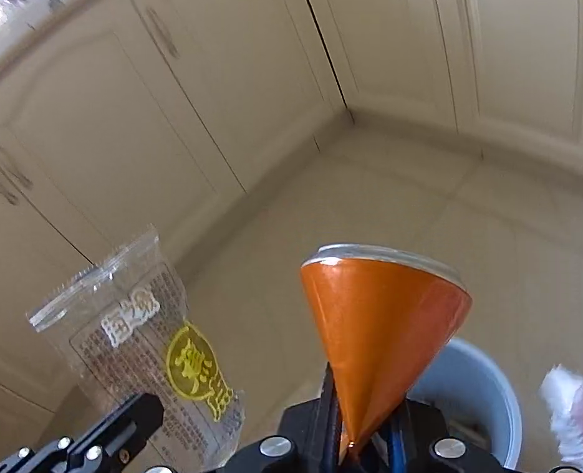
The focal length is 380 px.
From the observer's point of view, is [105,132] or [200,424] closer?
[200,424]

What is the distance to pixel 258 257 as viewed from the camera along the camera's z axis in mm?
1032

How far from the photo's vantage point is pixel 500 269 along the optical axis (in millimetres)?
720

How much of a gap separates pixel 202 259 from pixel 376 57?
0.735 m

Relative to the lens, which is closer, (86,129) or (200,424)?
(200,424)

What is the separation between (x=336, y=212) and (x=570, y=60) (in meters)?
0.690

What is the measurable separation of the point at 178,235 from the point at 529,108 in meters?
0.909

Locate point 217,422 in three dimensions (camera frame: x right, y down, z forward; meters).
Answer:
(-0.046, 0.104, 0.201)

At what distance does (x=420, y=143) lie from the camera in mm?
1089

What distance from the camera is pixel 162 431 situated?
17.2cm

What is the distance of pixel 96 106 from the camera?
73.8 centimetres

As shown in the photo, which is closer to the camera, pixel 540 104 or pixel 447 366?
pixel 447 366

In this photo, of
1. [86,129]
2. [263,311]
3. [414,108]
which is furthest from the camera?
[414,108]

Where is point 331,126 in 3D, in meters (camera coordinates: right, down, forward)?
(0.120, -0.356, 1.209)

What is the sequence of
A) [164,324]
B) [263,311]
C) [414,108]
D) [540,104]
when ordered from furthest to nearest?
[414,108]
[263,311]
[540,104]
[164,324]

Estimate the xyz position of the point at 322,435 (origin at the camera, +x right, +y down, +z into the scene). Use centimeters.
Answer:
(0.6, 4.5, 8.0)

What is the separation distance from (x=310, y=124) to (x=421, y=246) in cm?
53.5

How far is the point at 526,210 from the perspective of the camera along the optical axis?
78.4 cm

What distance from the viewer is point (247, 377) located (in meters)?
0.803

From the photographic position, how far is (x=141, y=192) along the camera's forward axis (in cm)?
89.0

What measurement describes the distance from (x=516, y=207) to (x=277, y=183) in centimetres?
68.0

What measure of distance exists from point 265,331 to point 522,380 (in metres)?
0.559

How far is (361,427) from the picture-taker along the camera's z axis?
3.22 inches
